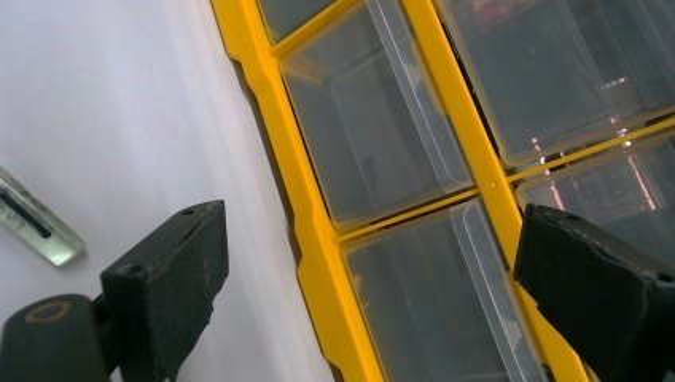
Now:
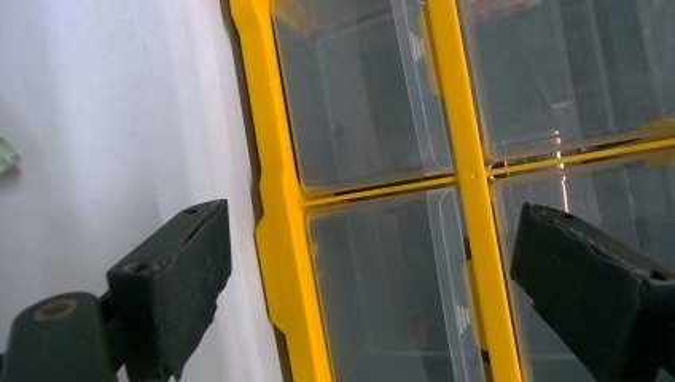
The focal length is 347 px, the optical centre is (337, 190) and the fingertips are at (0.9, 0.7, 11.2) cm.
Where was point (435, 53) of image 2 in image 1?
[432, 75]
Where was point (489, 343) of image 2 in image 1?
[548, 355]
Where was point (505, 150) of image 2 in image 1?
[521, 154]
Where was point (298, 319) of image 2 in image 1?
[349, 351]
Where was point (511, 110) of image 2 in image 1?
[520, 112]
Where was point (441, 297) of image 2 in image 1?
[485, 312]
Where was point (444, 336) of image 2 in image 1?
[498, 353]
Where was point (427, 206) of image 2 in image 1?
[452, 222]
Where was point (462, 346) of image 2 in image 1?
[518, 362]
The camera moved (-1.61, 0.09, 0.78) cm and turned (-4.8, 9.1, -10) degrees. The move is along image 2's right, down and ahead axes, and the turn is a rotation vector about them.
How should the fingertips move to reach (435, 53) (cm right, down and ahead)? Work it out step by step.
Match in image 1: (432, 75)
Lens distortion: small
Corrected for the turn = (432, 75) rotated by (4.8, -9.1, 10) degrees = (398, 60)
Shift in x = 398 − 435 = -37 px
Pixels from centre = 398 − 337 = 61 px
Depth = (focal length × move right − pixels from centre × move ahead) / shift = (347 × (-1.61) − 61 × 0.78) / (-37) = (-558.67 − 47.58) / (-37) = -606.25 / (-37) = 16.4 cm
Right of the camera = (x − centre x) × depth / focal length = (435 − 337) × 16.4 / 347 = 4.6 cm
Down from the camera = (y − centre y) × depth / focal length = (53 − 190) × 16.4 / 347 = -6.5 cm
Offset = (right, down, depth) − fingertips = (4.6, -6.5, 16.4) − (0.9, 0.7, 11.2) = (3.7, -7.2, 5.2) cm
Between the fingers? no
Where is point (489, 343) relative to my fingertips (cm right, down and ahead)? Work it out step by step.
Match in image 1: (548, 355)
Lens distortion: small
Corrected for the turn = (548, 355) rotated by (4.8, -9.1, 10) degrees = (448, 336)
Shift in x = 448 − 489 = -41 px
Pixels from centre = 448 − 337 = 111 px
Depth = (focal length × move right − pixels from centre × move ahead) / shift = (347 × (-1.61) − 111 × 0.78) / (-41) = (-558.67 − 86.58) / (-41) = -645.25 / (-41) = 15.7 cm
Right of the camera = (x − centre x) × depth / focal length = (489 − 337) × 15.7 / 347 = 6.9 cm
Down from the camera = (y − centre y) × depth / focal length = (343 − 190) × 15.7 / 347 = 6.9 cm
Offset = (right, down, depth) − fingertips = (6.9, 6.9, 15.7) − (0.9, 0.7, 11.2) = (6.0, 6.2, 4.5) cm
Between the fingers? no
